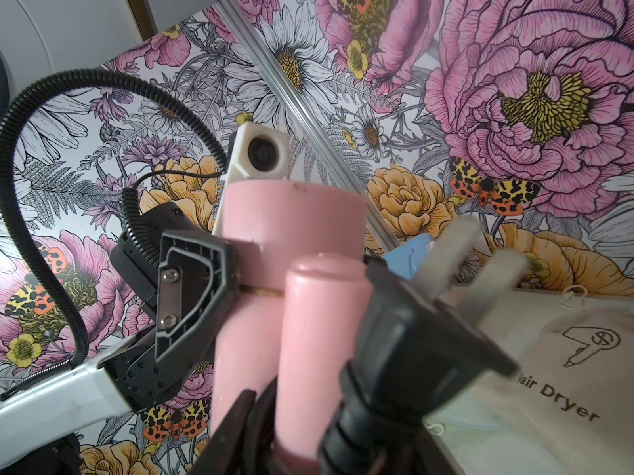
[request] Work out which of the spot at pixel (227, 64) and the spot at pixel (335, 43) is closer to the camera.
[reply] the spot at pixel (335, 43)
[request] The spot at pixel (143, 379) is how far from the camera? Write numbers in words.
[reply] twenty-three centimetres
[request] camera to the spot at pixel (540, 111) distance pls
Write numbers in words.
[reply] thirty-seven centimetres
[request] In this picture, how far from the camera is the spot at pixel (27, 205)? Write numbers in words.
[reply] fifty-five centimetres
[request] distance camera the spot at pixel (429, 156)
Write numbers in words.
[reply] fifty-five centimetres
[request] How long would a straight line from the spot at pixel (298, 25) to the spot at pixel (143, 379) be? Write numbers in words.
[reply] sixty-nine centimetres
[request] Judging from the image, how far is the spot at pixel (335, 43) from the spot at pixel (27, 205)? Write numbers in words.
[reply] seventy-one centimetres
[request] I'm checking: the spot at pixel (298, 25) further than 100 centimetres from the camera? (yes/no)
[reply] no
